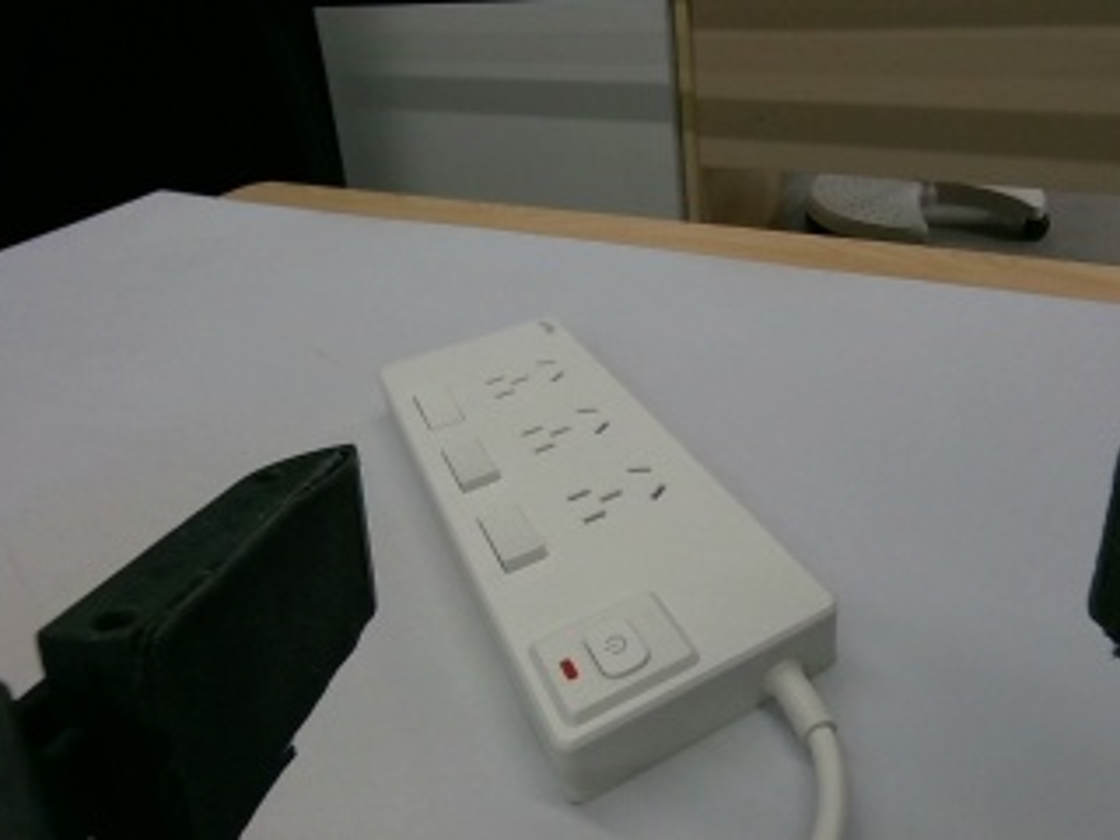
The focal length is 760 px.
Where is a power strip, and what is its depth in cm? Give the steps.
Position in the image: (596, 565)
Endpoints: (505, 652), (767, 534)
Apparent size = √((767 − 505)² + (652 − 534)²) = 287 px
Physical size ≈ 8.5 cm
Depth = focal length × physical size / apparent size = 760 × 8.5 / 287 = 22.5 cm
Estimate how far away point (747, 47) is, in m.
1.413
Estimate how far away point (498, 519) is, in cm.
24.7
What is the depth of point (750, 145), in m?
1.518
